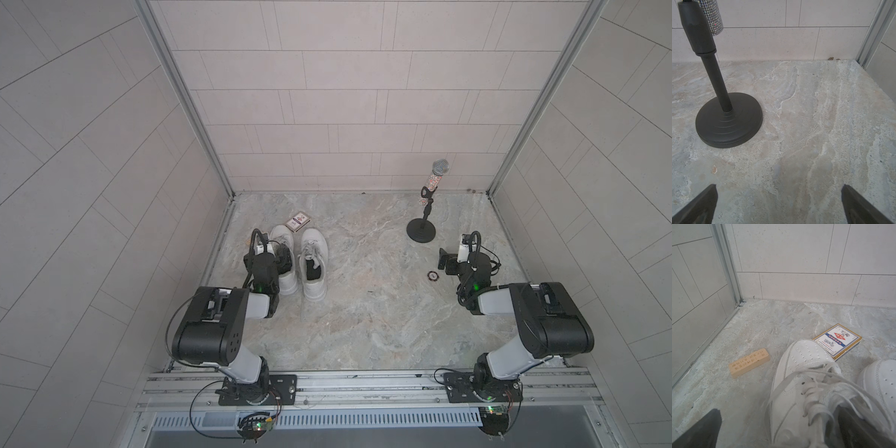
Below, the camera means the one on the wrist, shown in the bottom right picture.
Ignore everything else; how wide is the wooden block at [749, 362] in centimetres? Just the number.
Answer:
2.6
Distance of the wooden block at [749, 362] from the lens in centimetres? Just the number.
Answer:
22.9
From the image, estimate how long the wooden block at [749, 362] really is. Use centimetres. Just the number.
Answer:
7.3
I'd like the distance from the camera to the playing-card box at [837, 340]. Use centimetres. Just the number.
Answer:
25.4
